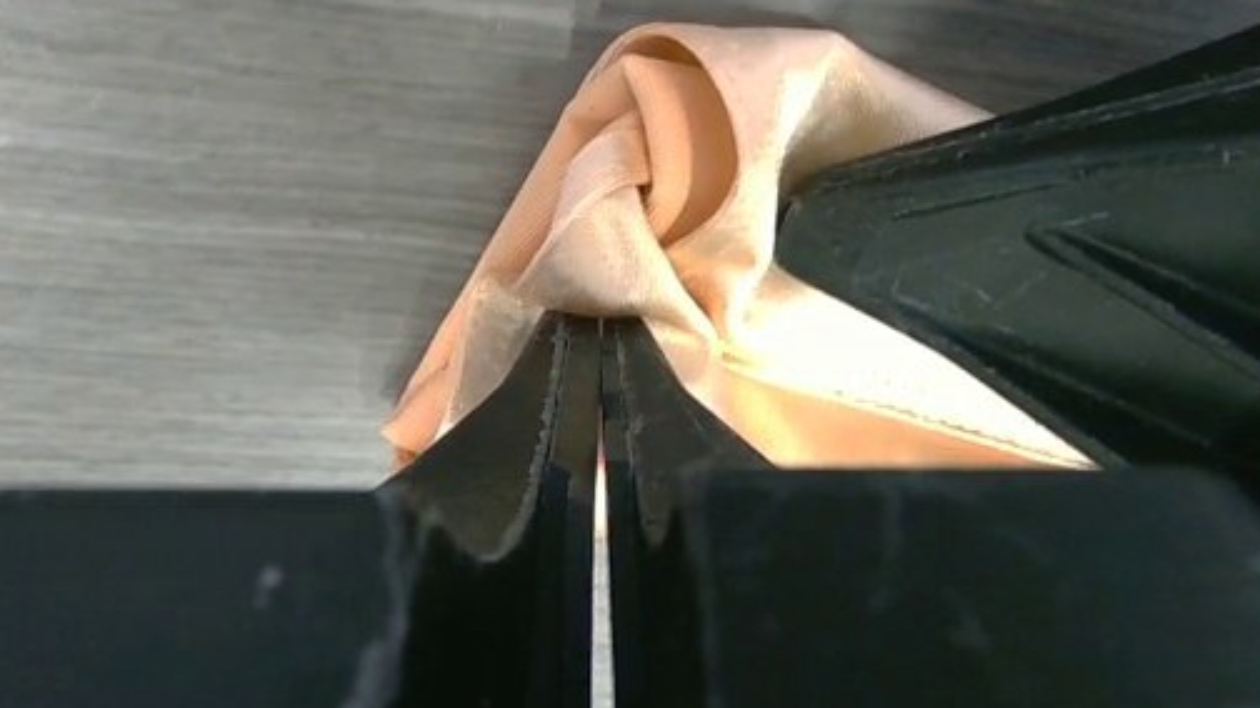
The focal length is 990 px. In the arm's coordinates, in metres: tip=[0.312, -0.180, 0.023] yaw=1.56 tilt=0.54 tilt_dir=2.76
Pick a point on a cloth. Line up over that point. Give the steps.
Cloth: at (641, 216)
Going straight down, the gripper lands at: (581, 304)
Offset right in the picture: about 0.005 m
Offset up in the picture: about 0.022 m
Picture right, in the arm's axes = (cos(yaw), sin(yaw)) = (cos(1.56), sin(1.56)) = (0.011, 1.000)
Picture up, in the arm's axes = (-sin(yaw), cos(yaw)) = (-1.000, 0.011)
Move = offset right * picture right + offset up * picture up = 0.005 * (0.011, 1.000) + 0.022 * (-1.000, 0.011) = (-0.022, 0.005) m
Target = tip + move = (0.312, -0.180) + (-0.022, 0.005) = (0.290, -0.175) m
Distance to move = sqrt((-0.022)^2 + 0.005^2) = 0.023 m
Lined up before moving (within 0.02 m)? 0.023 >= 0.02, so no
